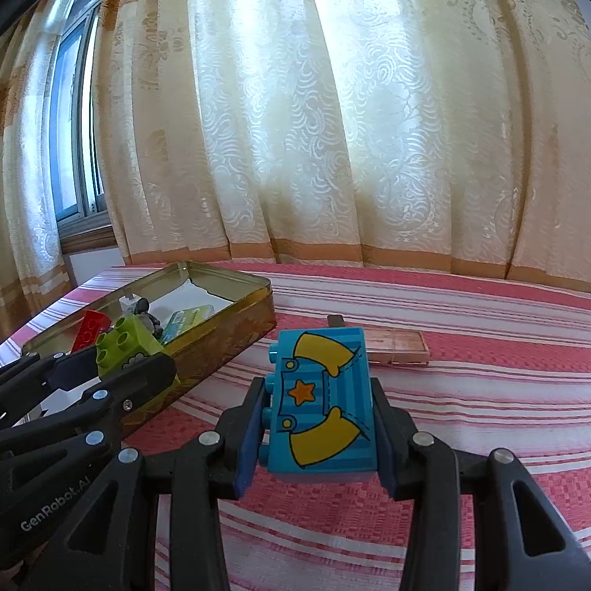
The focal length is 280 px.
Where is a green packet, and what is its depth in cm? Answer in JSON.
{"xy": [182, 321], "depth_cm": 26.7}
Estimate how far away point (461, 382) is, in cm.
21.6
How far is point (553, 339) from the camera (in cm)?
25.0
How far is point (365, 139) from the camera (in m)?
0.360
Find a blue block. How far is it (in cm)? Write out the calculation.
Position in the image: (322, 409)
Edges: (271, 406), (372, 403)
Apparent span = √((372 - 271)² + (406 - 403)²) = 101 px
True span ≈ 3.7 cm
Distance = focal length · true span / apparent span = 280 · 3.7 / 101 = 10.3 cm
